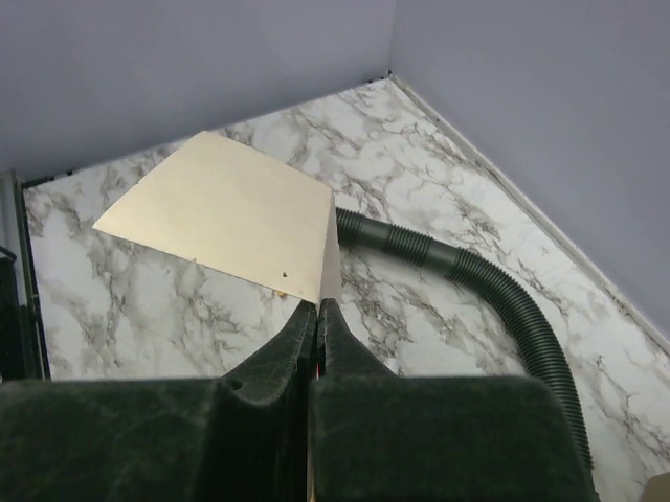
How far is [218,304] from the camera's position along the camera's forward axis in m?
0.557

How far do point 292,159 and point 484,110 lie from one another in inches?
13.44

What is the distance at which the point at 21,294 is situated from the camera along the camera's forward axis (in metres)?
0.552

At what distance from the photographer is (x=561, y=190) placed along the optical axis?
24.41 inches

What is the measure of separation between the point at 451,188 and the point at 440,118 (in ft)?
0.605

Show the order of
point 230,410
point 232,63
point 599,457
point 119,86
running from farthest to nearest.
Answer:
point 232,63, point 119,86, point 599,457, point 230,410

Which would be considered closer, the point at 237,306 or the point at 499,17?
the point at 237,306

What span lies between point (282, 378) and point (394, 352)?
18.31 inches

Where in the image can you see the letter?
(225, 214)

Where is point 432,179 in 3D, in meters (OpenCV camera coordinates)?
(0.161, -0.128, 0.701)

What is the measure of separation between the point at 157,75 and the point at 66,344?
0.447 metres

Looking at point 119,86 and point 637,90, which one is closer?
point 637,90

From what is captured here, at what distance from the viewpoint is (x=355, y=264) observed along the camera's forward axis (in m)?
0.598

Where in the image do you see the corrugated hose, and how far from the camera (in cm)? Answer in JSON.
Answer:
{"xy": [461, 274], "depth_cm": 55.8}

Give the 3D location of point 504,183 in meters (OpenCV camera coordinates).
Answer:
(0.283, -0.120, 0.697)

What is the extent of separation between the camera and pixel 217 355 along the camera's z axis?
0.518 metres

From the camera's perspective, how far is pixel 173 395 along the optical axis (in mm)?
33

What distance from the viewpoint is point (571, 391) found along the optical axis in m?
0.461

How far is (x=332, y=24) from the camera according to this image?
2.511 feet
